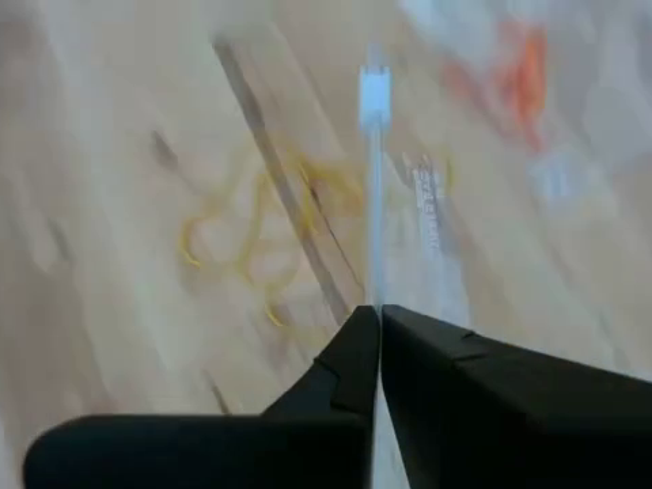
Check which of pixel (33, 382) and pixel (162, 127) is farther from the camera.
Answer: Pixel (162, 127)
What's the range from the camera to pixel (455, 147) (centimeters)? No need to be exact.
Answer: 25 cm
How far into the scene is pixel (643, 234), counting from the camera (centimeters)? No need to be exact.
Answer: 24 cm
What depth would a depth sensor at the camera report for pixel (307, 146) (centimeters)? No need to be exact.
Answer: 25 cm
How far away does pixel (190, 35) sit from the point where this was shot (centimeters)? No need to be exact.
Answer: 27 cm
